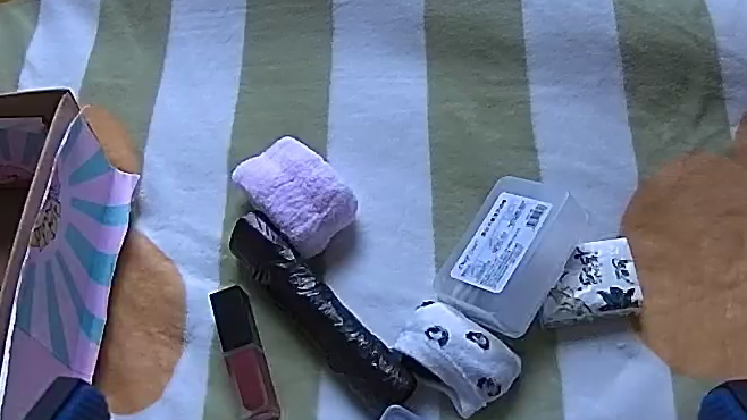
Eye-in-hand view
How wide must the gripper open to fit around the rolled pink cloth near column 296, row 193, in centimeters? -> about 4.9 centimeters
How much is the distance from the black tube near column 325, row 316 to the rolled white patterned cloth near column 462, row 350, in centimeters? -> about 7.9 centimeters
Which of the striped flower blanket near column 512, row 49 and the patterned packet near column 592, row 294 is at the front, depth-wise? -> the patterned packet
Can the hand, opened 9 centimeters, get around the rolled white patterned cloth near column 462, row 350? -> yes
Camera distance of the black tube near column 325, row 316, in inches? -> about 15.1 inches
